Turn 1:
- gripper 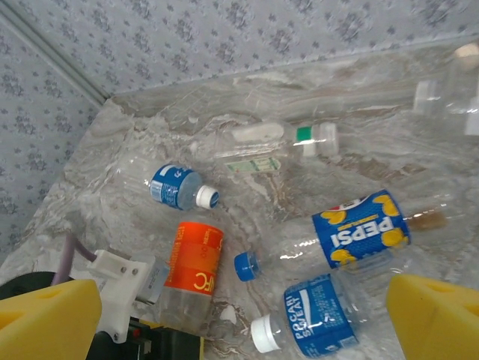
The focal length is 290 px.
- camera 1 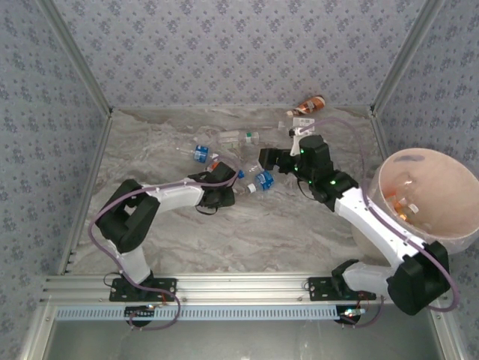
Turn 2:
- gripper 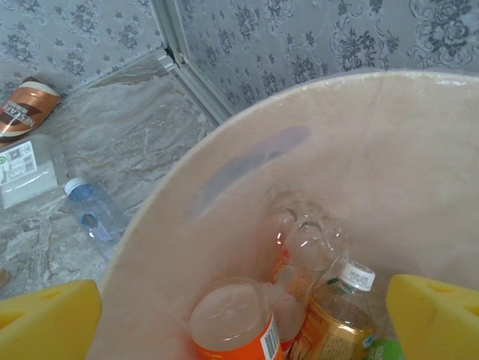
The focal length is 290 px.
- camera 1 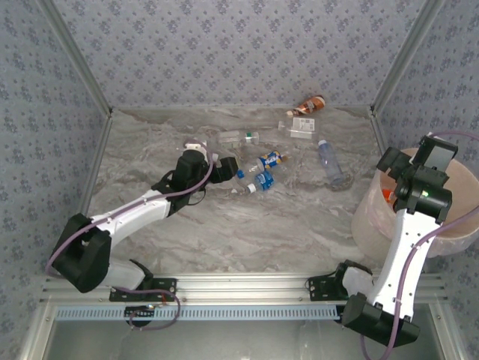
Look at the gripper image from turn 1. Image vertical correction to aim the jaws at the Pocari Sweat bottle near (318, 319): Down.
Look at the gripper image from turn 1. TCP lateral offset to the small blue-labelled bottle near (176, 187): 3.5 inches left.
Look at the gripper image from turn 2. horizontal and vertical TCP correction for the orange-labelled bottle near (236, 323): 0.1 inches left; 3.5 inches down.
